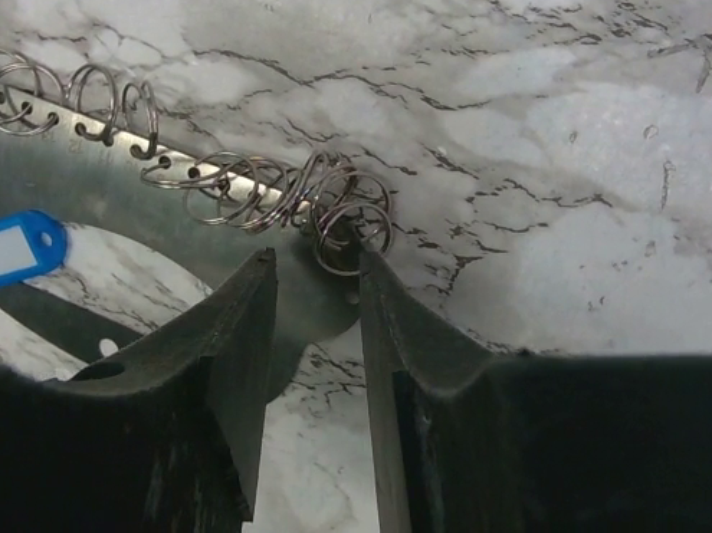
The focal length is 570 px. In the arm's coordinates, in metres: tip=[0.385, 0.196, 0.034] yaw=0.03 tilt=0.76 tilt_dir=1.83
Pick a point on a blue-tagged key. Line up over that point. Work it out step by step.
Blue-tagged key: pixel (22, 246)
Where the gripper would land: (330, 251)
Error right in the image ≈ -0.104 m
Error up in the image ≈ -0.002 m
Image right, in the arm's axes = (cos(yaw), sin(yaw)) = (cos(0.03), sin(0.03)) = (1.000, 0.030)
Image up, in the arm's axes = (-sin(yaw), cos(yaw)) = (-0.030, 1.000)
Move = error right * image right + error up * image up = -0.104 * (1.000, 0.030) + (-0.002) * (-0.030, 1.000) = (-0.104, -0.005) m
Target = tip + move = (0.385, 0.196) + (-0.104, -0.005) = (0.281, 0.191) m
Length of the move = sqrt((-0.104)^2 + (-0.005)^2) = 0.104 m
Already lined up (within 0.02 m)? 0.104 >= 0.02, so no
